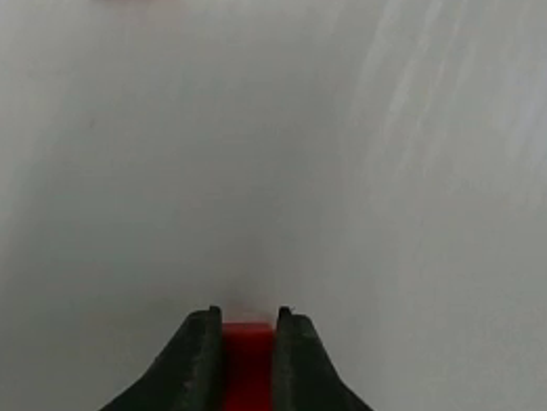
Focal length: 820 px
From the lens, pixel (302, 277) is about 15 centimetres away.
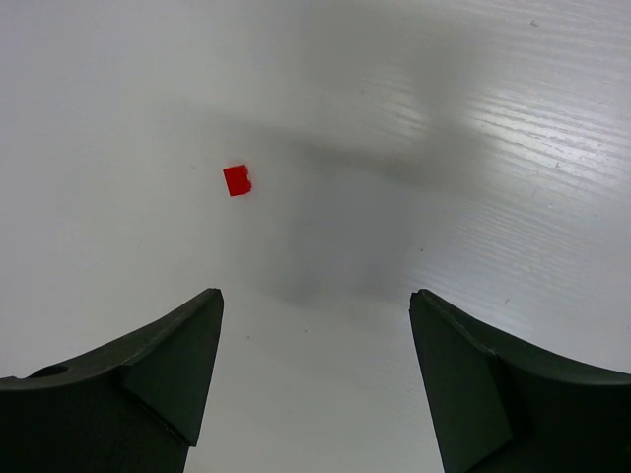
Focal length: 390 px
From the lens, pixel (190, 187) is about 23 centimetres away.
